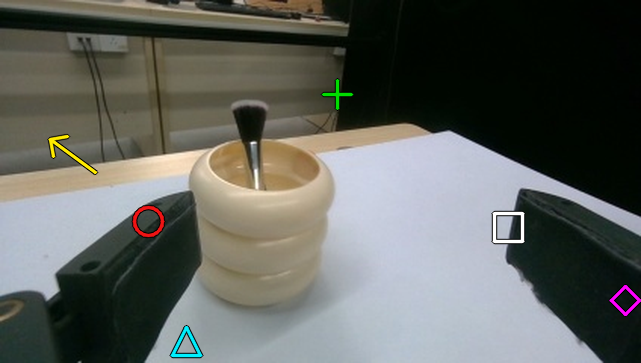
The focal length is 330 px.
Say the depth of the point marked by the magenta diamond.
61 mm
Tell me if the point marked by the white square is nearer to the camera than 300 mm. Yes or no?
No
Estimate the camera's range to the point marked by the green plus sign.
2000 mm
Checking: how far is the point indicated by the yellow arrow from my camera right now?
1178 mm
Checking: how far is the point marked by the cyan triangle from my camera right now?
214 mm
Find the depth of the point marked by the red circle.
74 mm
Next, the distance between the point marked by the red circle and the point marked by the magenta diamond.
97 mm
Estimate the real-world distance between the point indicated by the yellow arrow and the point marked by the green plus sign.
1411 mm
